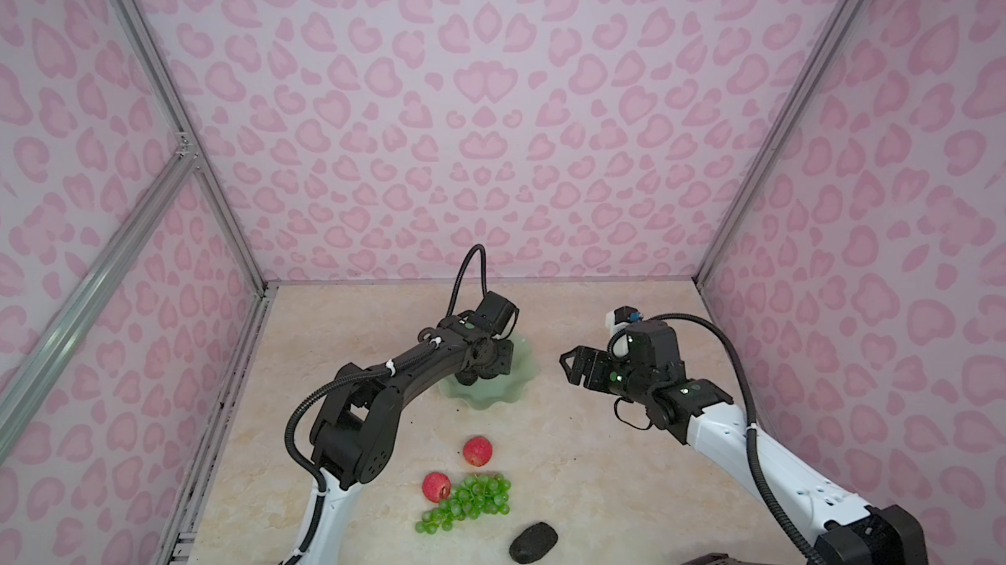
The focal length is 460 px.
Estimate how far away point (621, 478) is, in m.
0.896
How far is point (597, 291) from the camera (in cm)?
122.3
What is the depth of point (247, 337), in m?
1.180
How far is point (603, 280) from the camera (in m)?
1.246
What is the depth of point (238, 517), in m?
0.859
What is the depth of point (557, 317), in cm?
115.8
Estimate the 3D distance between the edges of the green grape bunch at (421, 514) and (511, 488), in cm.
16.9
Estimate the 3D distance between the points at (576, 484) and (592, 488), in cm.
3.1
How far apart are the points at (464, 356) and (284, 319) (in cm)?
64.8
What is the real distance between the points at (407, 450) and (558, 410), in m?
0.328
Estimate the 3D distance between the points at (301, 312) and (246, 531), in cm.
52.7
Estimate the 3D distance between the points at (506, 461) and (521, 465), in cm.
3.1
